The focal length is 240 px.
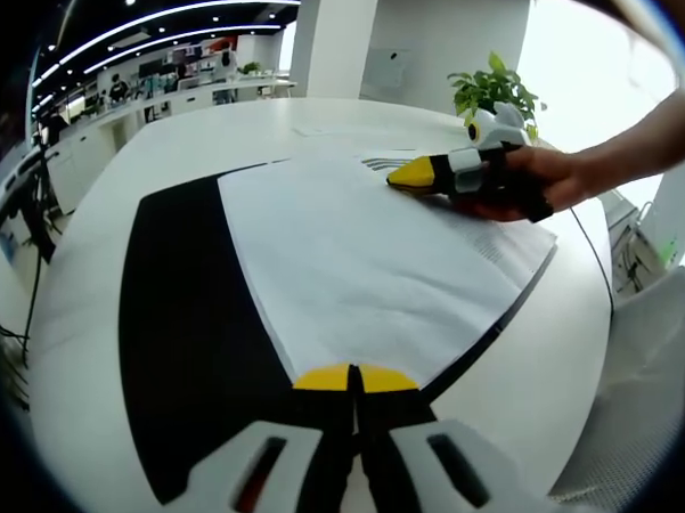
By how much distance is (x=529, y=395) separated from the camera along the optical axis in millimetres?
109

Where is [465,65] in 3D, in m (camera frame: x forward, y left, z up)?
(1.728, -1.306, 2.084)

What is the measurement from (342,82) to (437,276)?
3.00m

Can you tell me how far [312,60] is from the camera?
1970mm

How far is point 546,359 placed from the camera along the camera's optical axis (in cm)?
12.8

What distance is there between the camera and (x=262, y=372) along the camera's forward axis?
11.5cm

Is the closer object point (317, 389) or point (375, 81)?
point (317, 389)

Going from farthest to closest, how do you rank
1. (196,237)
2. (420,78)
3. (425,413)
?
(420,78) > (196,237) > (425,413)

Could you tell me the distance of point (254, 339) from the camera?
128 millimetres

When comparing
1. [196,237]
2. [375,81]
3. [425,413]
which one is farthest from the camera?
[375,81]

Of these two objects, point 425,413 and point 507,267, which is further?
point 507,267

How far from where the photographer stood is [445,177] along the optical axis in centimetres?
21.5

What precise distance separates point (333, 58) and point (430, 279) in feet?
9.63

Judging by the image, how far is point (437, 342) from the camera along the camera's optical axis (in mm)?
135

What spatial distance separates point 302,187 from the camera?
0.829 feet

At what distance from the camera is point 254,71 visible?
381.2 cm

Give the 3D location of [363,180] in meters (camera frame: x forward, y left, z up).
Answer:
(0.273, -0.024, 0.089)

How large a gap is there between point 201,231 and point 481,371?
0.808ft

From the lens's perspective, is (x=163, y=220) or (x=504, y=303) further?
(x=163, y=220)

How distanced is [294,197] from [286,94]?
8.512 ft

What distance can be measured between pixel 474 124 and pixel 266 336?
312 mm

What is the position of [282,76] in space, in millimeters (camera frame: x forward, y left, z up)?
(3829, 1298, 3685)

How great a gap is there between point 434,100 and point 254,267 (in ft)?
9.83
